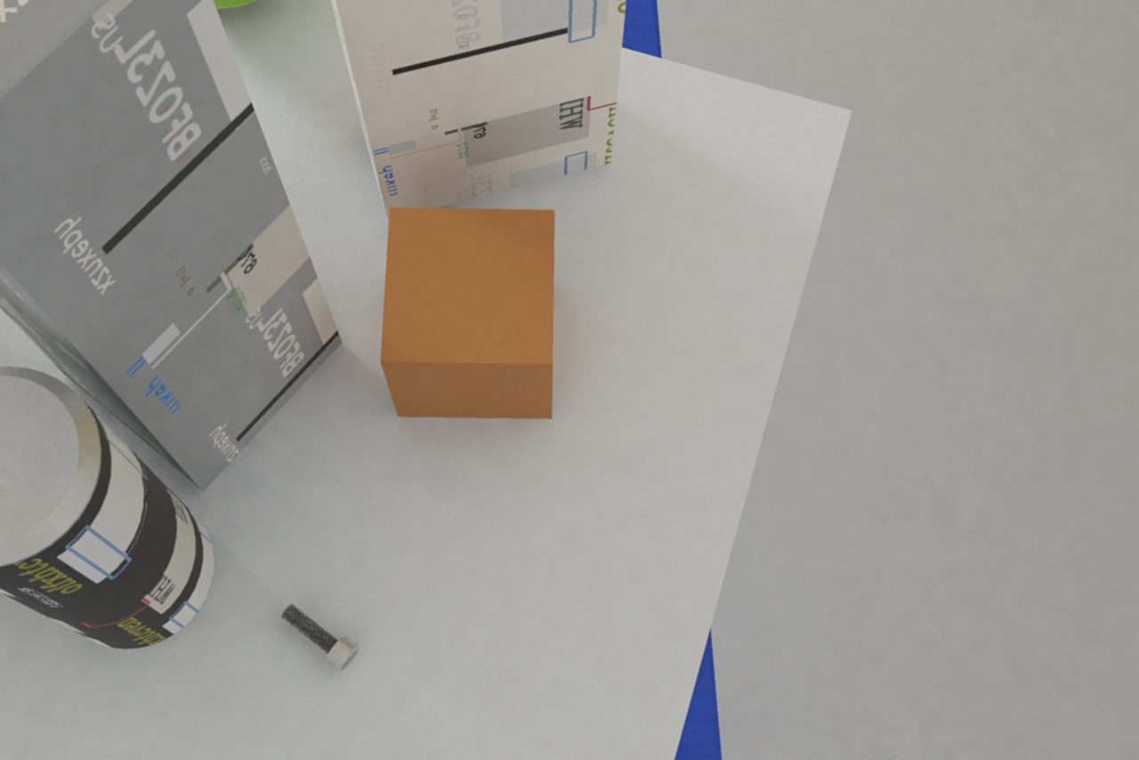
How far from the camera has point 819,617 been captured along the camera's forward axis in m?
1.208

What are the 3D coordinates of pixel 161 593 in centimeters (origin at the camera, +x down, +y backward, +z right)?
(6.6, -41.3, -12.5)

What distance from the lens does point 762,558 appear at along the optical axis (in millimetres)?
1225

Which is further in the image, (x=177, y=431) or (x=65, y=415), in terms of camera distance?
(x=177, y=431)

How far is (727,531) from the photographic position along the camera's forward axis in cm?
47.0

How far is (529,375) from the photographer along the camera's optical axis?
442 millimetres

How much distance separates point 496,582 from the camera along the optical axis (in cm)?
46.2

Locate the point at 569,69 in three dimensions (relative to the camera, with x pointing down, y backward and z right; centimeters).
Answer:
(-10.4, -44.9, 0.0)

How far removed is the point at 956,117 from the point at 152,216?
3.911 feet

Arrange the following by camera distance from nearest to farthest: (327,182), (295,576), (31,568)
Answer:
1. (31,568)
2. (295,576)
3. (327,182)

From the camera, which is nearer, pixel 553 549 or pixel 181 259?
pixel 181 259

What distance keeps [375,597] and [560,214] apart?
6.30 inches

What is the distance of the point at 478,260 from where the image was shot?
1.455 ft

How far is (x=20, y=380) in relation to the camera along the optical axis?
343mm

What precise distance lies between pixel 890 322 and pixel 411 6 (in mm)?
984

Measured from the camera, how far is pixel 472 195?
510 millimetres

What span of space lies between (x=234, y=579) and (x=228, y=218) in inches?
5.87
